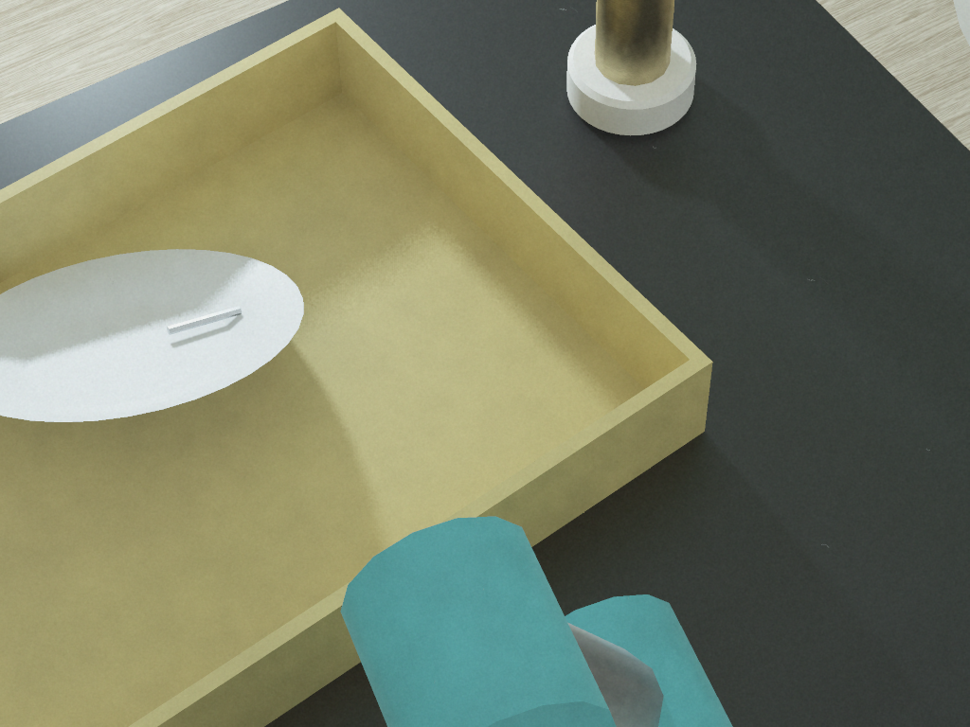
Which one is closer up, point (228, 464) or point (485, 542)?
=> point (485, 542)
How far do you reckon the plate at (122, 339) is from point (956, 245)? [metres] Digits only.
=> 0.57
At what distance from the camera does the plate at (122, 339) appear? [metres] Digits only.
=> 1.46
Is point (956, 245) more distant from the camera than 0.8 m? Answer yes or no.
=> yes
